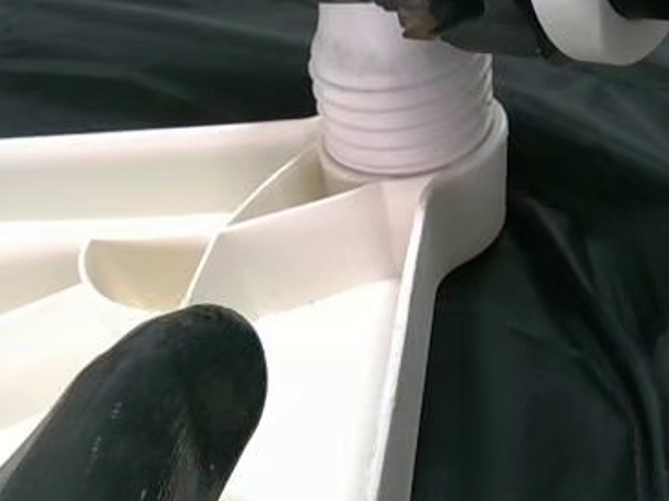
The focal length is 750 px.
quick q: the surface at (x=607, y=345) farther from cam than the surface at (x=50, y=10)? Yes or no?
No
Which is at a greater distance from the camera, the surface at (x=337, y=83) or the surface at (x=181, y=500)?
surface at (x=337, y=83)
what is distance of the surface at (x=111, y=144) to the camera
Use millimeters. Number only.
227
